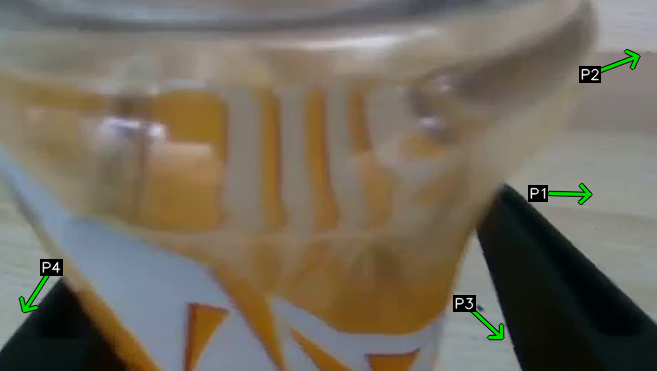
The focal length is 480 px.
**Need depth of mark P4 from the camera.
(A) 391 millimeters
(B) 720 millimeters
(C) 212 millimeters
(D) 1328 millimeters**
(C)

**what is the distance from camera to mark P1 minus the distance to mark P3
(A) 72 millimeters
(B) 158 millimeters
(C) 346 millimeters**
(A)

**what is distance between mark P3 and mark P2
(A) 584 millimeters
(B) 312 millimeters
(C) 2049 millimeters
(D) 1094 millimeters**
(B)

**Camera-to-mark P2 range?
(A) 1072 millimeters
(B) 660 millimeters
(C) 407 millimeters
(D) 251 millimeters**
(C)

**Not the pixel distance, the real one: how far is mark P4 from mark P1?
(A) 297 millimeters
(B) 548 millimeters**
(A)

